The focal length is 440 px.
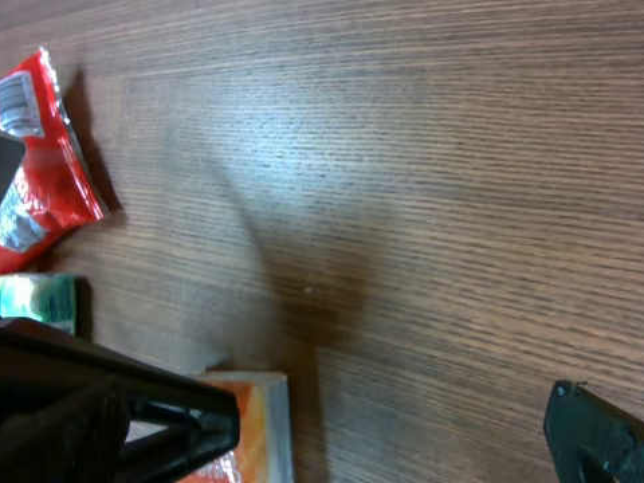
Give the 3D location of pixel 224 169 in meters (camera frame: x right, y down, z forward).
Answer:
(-0.047, -0.035, 0.212)

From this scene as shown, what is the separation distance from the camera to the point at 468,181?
0.525 feet

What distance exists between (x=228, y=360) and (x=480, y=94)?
0.158m

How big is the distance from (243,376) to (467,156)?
0.418 ft

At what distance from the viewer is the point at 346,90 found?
0.184m

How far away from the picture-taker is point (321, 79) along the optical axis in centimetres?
19.0

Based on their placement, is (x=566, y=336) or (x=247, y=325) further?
(x=247, y=325)

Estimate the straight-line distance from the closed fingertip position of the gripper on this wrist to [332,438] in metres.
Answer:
0.098

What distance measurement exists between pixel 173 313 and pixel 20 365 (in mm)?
103

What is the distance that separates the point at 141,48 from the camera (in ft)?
0.798

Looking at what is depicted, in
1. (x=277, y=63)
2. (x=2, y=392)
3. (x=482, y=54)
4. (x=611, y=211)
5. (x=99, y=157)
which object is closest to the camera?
(x=2, y=392)

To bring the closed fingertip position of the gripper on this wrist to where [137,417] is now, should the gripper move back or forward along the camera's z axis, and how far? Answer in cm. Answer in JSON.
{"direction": "forward", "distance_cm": 3.2}

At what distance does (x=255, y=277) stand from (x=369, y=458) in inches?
3.57

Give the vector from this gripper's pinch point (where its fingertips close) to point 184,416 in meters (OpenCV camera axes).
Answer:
(-0.045, 0.018, 0.038)

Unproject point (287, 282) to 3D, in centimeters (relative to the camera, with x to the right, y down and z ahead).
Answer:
(-1.5, 1.8, 19.4)

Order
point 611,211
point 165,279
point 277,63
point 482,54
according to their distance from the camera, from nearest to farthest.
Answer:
point 611,211 → point 482,54 → point 277,63 → point 165,279

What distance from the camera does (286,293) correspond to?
194 mm

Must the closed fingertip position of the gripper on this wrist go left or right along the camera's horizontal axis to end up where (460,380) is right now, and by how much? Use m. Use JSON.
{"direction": "right", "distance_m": 0.048}

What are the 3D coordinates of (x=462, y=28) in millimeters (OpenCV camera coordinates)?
(54, -81, 163)

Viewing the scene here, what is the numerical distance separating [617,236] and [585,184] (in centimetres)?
2.0

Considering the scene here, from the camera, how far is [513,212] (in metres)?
0.153

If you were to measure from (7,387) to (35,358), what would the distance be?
0.020 meters

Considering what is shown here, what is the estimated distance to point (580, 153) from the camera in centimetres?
14.4

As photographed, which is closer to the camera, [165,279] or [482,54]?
[482,54]

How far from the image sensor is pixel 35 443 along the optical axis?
0.225 feet

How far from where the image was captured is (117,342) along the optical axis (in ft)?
0.792

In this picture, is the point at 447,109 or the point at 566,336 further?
the point at 447,109
